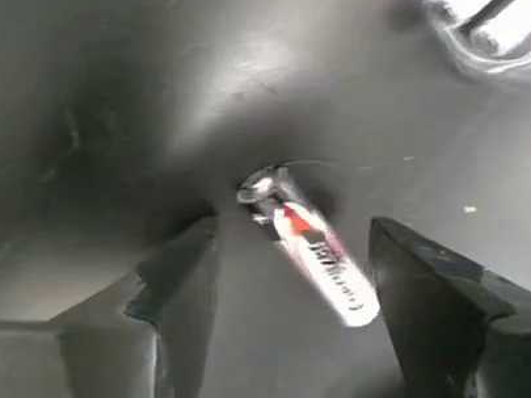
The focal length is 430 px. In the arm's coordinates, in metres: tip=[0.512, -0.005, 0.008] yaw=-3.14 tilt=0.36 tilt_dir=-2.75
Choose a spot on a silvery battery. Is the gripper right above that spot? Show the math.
Silvery battery: pixel (319, 252)
Where the gripper would land: (281, 227)
Offset right in the image ≈ 0.011 m
Offset up in the image ≈ -0.008 m
Image right, in the arm's axes = (cos(yaw), sin(yaw)) = (cos(-3.14), sin(-3.14)) = (-1.000, -0.002)
Image up, in the arm's axes = (-sin(yaw), cos(yaw)) = (0.002, -1.000)
Move = offset right · image right + offset up · image up = 0.011 · (-1.000, -0.002) + (-0.008) · (0.002, -1.000) = (-0.011, 0.008) m
Target = tip + move = (0.512, -0.005) + (-0.011, 0.008) = (0.501, 0.003) m
Distance to move = √((-0.011)² + 0.008²) = 0.014 m
Lined up (within 0.02 m)? 0.014 < 0.02, so yes
